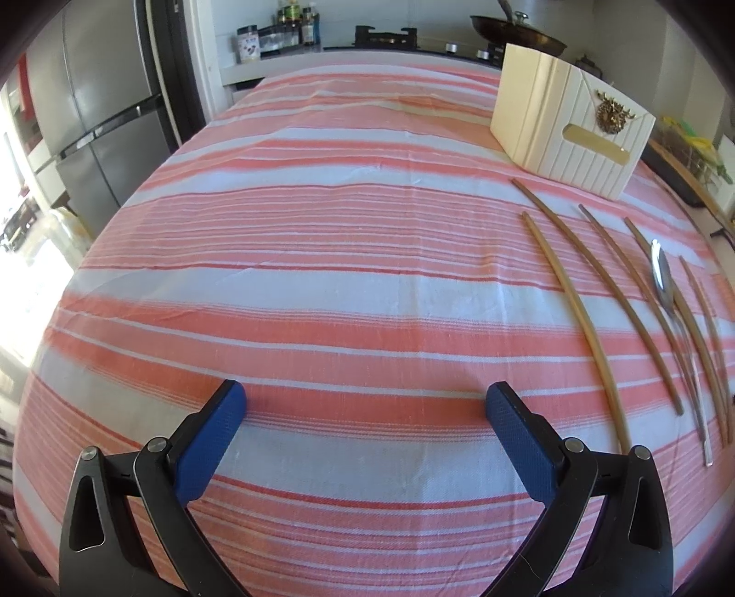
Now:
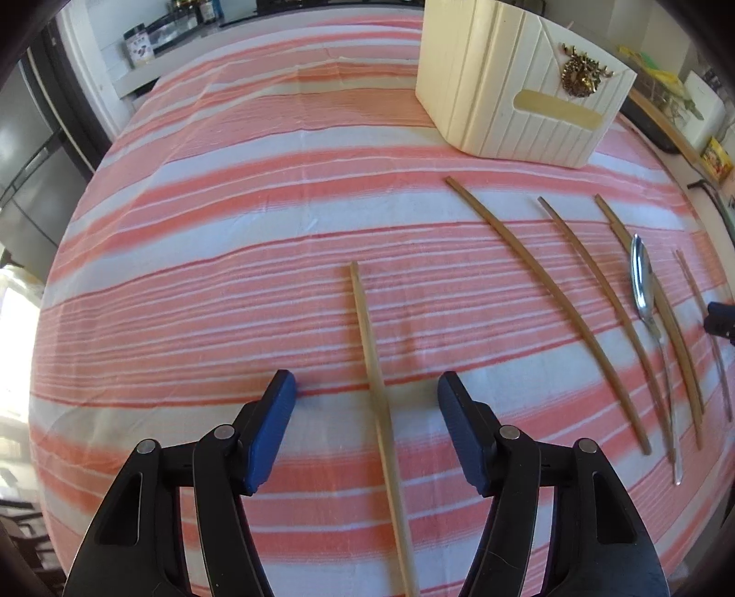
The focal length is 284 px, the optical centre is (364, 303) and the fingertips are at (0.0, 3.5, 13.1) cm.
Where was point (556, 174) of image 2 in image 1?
[594, 198]
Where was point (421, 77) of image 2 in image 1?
[497, 115]
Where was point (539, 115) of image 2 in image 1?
[581, 146]
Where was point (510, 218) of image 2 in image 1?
[559, 213]
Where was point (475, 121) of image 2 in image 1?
[535, 146]
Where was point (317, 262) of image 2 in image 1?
[420, 202]
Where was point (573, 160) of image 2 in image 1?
[608, 191]
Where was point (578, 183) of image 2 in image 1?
[611, 208]
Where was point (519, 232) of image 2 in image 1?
[565, 222]
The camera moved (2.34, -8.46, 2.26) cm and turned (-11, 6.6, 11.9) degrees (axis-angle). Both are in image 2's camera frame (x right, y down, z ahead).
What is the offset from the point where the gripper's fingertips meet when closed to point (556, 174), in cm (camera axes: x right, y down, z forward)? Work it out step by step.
In image 1: (594, 198)
Lens distortion: too large to triangulate
Depth by eye ≈ 17.9 cm
Right of the camera ≈ 15.9 cm
Down from the camera ≈ -10.8 cm
From the fingertips = (right, down, depth) − fingertips = (15.9, -10.8, 17.9) − (0.0, 3.5, 13.1) = (15.9, -14.3, 4.8) cm
Between the fingers? no
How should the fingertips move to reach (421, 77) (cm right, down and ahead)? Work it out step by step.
In image 1: (497, 115)
Lens distortion: too large to triangulate
Depth by eye ≈ 19.2 cm
Right of the camera ≈ 5.1 cm
Down from the camera ≈ -20.4 cm
From the fingertips = (right, down, depth) − fingertips = (5.1, -20.4, 19.2) − (0.0, 3.5, 13.1) = (5.1, -23.9, 6.1) cm
Between the fingers? no
